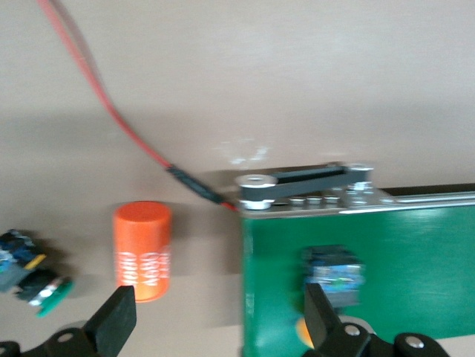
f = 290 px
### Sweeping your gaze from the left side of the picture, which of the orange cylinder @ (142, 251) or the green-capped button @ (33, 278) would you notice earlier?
the green-capped button

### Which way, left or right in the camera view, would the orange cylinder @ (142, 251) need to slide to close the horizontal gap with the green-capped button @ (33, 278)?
left

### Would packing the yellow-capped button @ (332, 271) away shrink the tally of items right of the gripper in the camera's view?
yes

